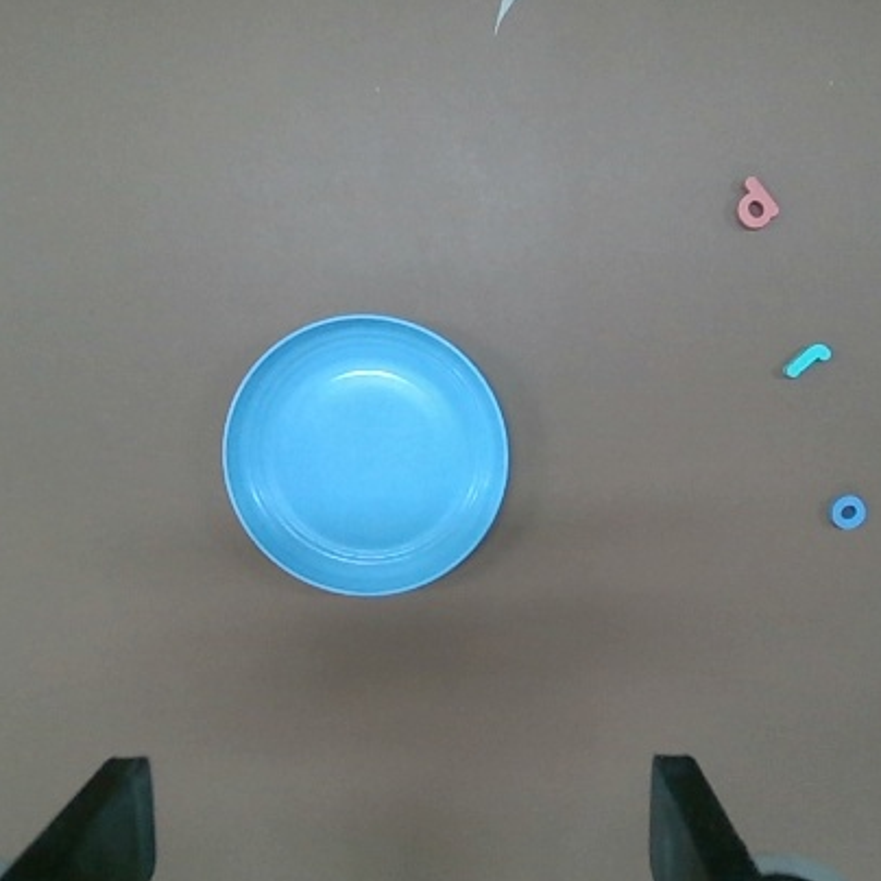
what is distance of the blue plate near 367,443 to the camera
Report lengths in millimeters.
approximately 605 millimeters
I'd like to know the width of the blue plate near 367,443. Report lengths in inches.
approximately 8 inches
